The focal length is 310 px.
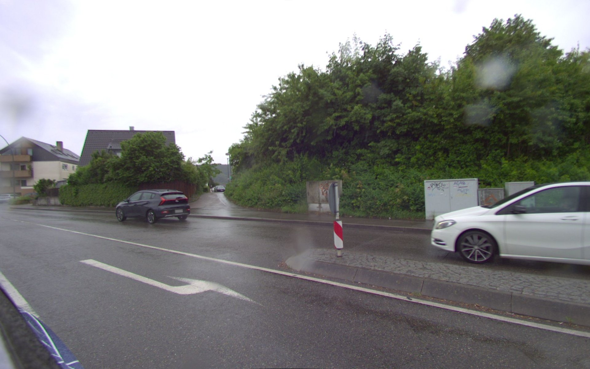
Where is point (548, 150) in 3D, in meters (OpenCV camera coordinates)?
(11.94, -1.49, 14.20)

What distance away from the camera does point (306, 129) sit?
1765 centimetres

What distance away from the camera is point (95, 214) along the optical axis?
20556 millimetres

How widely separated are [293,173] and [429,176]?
7236 millimetres

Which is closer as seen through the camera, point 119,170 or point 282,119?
point 282,119

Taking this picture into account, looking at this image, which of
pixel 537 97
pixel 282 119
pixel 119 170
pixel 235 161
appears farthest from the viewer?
pixel 235 161

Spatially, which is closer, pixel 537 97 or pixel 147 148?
pixel 537 97

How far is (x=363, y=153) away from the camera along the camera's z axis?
53.2 ft

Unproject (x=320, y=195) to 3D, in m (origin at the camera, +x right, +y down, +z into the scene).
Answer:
(1.48, 0.57, 15.35)

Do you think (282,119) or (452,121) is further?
(282,119)

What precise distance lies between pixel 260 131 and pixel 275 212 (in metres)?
6.69

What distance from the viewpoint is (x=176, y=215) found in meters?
12.6

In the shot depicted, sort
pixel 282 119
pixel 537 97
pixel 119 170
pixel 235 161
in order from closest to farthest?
pixel 537 97 < pixel 282 119 < pixel 119 170 < pixel 235 161

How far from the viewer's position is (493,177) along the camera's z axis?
13.0 metres

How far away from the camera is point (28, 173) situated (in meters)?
54.3

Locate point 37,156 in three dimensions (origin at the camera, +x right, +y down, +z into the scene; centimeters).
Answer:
(-4564, -475, 5540)

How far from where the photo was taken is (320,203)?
50.5ft

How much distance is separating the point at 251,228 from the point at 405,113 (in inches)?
374

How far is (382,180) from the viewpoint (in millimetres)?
14617

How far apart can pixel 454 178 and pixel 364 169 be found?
159 inches

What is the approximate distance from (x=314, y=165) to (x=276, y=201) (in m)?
2.97

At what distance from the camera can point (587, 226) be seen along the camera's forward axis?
4987 mm

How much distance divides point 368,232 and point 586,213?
580 cm
